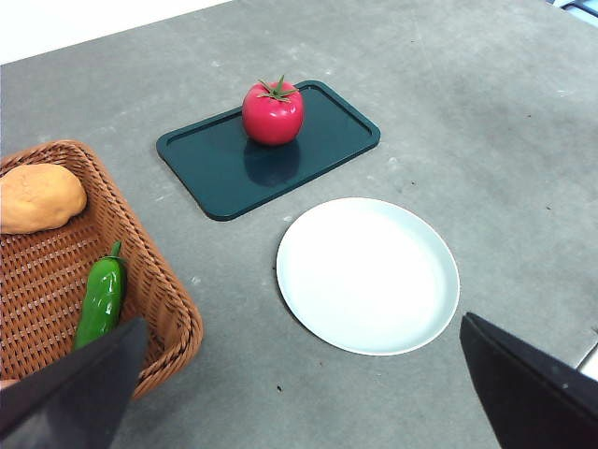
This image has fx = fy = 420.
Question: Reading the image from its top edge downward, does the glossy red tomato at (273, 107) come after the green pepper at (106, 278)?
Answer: No

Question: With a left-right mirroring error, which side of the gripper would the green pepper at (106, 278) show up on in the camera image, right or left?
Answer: Right

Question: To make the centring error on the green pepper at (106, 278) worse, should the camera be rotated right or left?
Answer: Right

